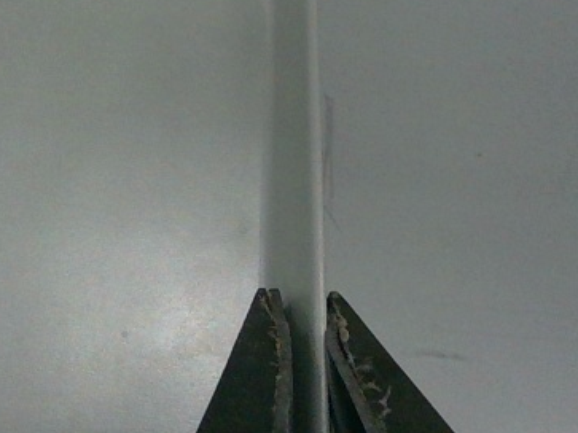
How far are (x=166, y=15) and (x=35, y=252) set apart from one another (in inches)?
2.25

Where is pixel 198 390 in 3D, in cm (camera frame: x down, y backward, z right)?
(2.7, -10.2, -1.4)

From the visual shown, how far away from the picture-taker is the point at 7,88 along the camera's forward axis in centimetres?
12.5

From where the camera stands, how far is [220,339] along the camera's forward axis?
0.10m

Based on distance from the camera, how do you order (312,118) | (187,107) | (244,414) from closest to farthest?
(244,414), (312,118), (187,107)

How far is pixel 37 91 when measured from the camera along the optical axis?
0.12 m

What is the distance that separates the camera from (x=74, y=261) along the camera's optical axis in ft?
0.36

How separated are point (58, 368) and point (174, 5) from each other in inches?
3.06

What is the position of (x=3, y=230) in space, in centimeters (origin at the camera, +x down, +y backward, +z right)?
(0.3, -11.2, -5.2)

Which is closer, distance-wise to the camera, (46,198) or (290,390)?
(290,390)

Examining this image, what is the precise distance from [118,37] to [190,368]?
0.233ft

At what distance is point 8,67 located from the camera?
12.7cm

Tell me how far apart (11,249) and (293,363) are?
60 millimetres

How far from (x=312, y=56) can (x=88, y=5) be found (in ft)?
0.18

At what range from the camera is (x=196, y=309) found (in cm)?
10.7

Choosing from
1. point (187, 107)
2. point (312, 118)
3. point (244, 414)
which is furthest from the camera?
point (187, 107)

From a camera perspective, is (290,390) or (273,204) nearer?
(290,390)

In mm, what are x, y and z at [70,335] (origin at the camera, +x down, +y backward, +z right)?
(20, -106, -37)

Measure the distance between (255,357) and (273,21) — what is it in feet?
0.24

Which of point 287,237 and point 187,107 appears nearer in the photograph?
point 287,237

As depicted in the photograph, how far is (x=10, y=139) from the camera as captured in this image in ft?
0.40

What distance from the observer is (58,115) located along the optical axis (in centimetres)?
12.3

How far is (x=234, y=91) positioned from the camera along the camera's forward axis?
12.6 centimetres
